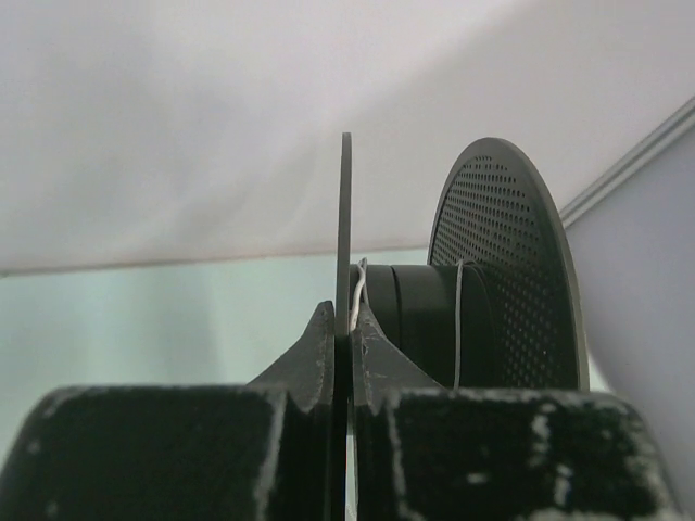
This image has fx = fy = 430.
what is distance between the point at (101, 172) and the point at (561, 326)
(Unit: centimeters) About 43.0 centimeters
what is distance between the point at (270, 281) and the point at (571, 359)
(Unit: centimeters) About 50.5 centimeters
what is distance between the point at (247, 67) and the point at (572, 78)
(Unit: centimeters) About 38.9 centimeters
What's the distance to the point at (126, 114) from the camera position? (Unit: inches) About 14.5 inches
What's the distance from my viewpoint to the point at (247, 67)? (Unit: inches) About 14.4 inches
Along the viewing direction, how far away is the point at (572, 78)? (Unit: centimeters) About 50.8 centimeters
